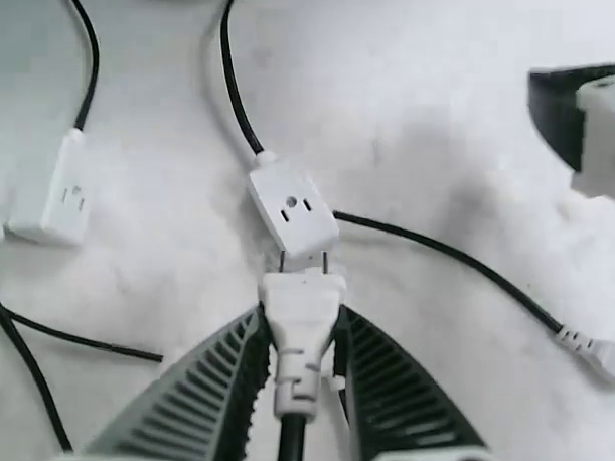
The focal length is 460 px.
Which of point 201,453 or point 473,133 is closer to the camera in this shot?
point 201,453

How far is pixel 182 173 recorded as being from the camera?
0.755ft

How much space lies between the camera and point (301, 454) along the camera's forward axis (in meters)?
0.10

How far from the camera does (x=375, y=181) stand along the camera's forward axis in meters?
0.24

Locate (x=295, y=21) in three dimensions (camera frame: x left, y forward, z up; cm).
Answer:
(0.7, 25.9, 11.8)

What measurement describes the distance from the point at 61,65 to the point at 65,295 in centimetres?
12.1

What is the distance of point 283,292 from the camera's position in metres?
0.13

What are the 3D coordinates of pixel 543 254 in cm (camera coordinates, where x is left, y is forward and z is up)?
(-12.3, 24.2, -1.2)

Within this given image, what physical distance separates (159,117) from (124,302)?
3.74 inches

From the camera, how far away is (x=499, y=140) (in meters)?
0.26

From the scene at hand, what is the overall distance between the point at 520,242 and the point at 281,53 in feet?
0.54

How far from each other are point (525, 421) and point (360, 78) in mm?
193

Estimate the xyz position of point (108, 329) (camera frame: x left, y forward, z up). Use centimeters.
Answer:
(9.2, 21.0, -4.6)

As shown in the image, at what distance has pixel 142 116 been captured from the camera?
0.765 ft

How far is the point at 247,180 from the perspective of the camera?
233mm

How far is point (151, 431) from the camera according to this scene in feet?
0.27

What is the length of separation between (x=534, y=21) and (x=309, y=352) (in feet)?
0.84

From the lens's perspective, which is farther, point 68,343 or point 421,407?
point 68,343

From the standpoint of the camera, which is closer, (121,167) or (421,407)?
(421,407)

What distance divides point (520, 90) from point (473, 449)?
23.7cm

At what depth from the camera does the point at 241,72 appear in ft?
0.81
